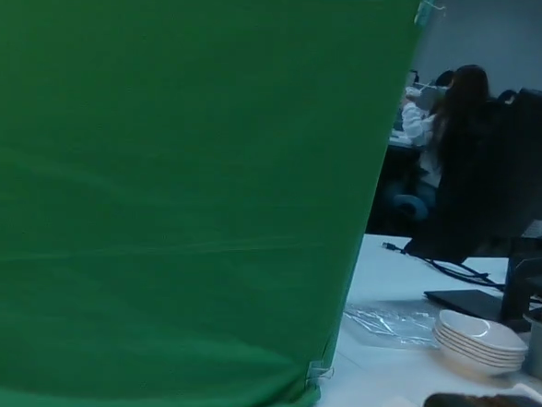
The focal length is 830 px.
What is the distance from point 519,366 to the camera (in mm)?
1300

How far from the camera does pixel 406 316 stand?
1484mm

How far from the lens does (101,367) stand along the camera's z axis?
2.601ft

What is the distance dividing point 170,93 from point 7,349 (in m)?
0.271

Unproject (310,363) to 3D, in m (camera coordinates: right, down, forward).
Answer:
(0.046, 0.190, 0.998)

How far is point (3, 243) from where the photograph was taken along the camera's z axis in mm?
684

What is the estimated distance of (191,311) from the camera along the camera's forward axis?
847 mm

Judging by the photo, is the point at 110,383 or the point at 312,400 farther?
the point at 312,400

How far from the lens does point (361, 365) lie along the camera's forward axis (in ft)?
3.927

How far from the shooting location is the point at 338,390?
3.529 ft

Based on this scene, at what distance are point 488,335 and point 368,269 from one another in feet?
1.423

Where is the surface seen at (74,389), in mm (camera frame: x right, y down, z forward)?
(-188, 179, 778)

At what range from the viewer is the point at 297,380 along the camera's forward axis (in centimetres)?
98.9

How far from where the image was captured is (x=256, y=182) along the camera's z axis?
849mm

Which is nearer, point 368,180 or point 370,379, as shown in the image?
point 368,180

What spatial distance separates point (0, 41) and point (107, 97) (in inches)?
4.28

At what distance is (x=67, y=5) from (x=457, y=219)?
44.02 inches

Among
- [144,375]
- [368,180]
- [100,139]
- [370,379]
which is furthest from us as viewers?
[370,379]

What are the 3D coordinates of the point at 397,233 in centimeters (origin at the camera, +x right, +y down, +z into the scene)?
(29.7, 7.1, 202.2)

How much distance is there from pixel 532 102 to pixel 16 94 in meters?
1.115

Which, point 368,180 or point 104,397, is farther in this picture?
point 368,180

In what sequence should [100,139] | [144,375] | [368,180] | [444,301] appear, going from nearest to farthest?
[100,139], [144,375], [368,180], [444,301]

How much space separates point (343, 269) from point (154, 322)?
260 millimetres
